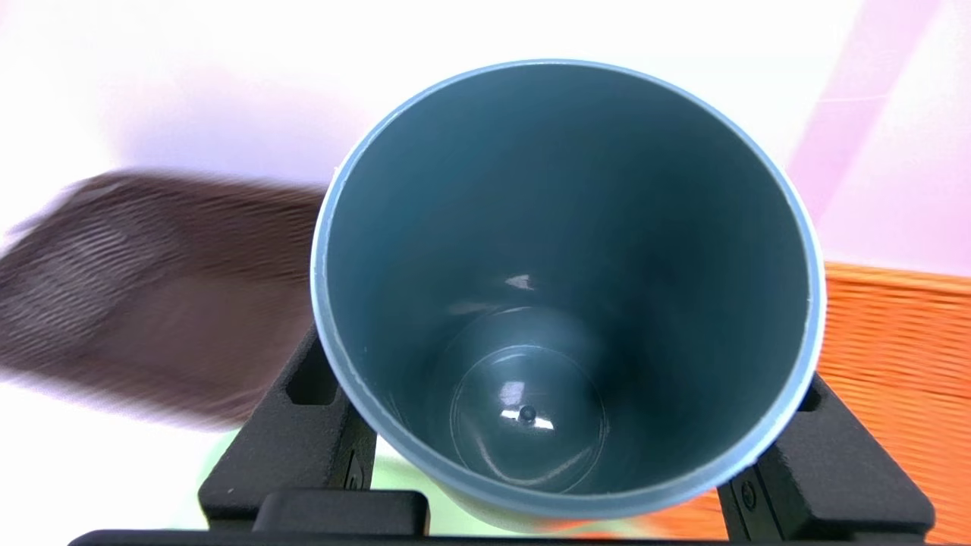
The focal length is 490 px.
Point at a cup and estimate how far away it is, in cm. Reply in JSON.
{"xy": [565, 281], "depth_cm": 14.5}
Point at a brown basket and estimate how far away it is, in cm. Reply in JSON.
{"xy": [152, 287], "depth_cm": 48.1}
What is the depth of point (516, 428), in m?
0.148
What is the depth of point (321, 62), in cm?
31.0
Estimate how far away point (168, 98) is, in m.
0.366
